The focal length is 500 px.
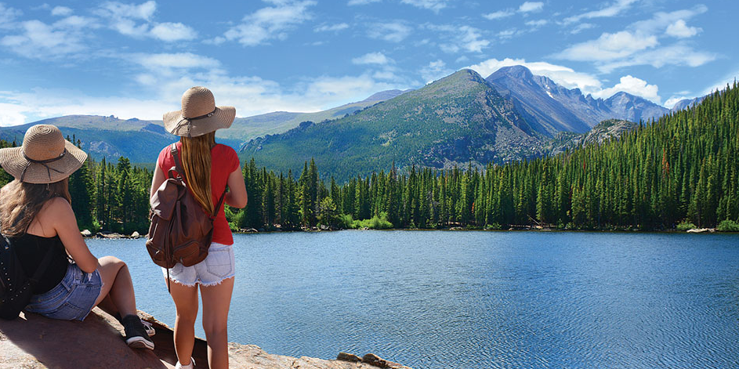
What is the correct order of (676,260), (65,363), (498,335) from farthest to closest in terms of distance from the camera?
(676,260) > (498,335) > (65,363)

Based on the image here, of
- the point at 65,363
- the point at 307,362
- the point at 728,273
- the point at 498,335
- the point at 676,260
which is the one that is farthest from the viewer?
the point at 676,260

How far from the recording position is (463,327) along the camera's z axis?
1961cm

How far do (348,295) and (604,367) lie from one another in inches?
550

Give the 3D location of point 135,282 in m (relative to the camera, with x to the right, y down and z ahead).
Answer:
(-14.11, 5.92, 30.15)

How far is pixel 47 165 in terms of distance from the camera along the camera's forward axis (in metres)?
4.77

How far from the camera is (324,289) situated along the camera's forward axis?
28.1m

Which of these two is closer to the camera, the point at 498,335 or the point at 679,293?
the point at 498,335

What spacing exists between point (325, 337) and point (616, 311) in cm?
1352

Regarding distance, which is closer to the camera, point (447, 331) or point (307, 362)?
point (307, 362)

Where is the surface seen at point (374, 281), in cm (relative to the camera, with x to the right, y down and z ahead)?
(30, 603, 3099)

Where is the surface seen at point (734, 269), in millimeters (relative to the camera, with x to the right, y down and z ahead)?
(26173, 6146, 36041)

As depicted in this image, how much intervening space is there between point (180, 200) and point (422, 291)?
24123 mm

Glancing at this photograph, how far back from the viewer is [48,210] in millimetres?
4628

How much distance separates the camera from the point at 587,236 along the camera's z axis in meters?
77.5

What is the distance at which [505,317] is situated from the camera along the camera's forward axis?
70.1 ft

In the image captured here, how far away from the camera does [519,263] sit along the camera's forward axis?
134 ft

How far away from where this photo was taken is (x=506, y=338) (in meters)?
18.1

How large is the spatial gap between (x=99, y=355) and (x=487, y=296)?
23569 millimetres

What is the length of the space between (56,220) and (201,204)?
53.6 inches

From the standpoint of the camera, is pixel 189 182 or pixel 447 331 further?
pixel 447 331

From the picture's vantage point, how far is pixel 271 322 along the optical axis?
2030 cm

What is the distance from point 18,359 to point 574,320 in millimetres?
20524
